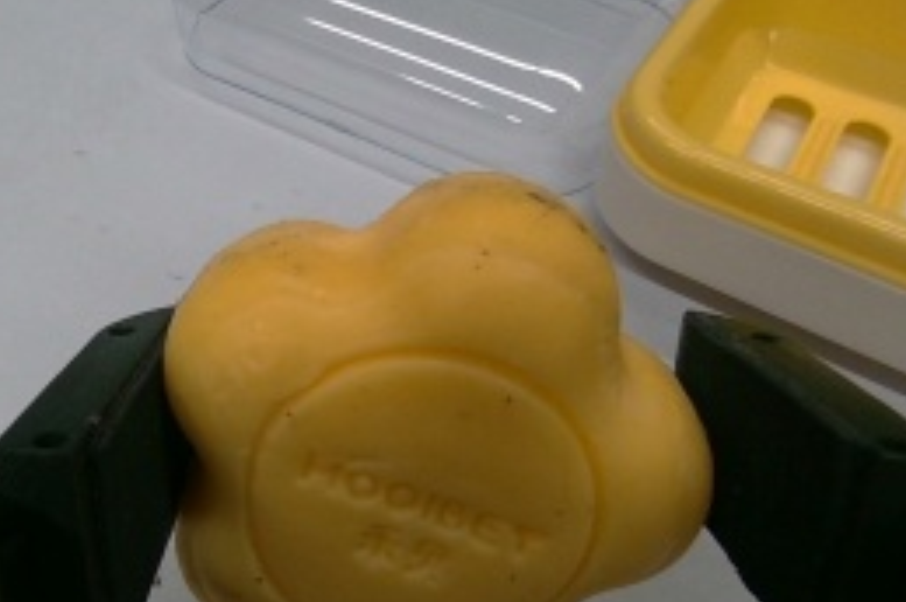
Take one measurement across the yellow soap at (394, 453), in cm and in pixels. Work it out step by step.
Actual size ≈ 5.3 cm
Opposite edges: (186, 569), (618, 330)
Size in pixels = √((618 − 186)² + (569 − 330)²) = 494 px
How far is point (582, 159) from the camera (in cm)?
18.8
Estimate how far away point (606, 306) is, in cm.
7.1
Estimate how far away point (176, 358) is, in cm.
7.8
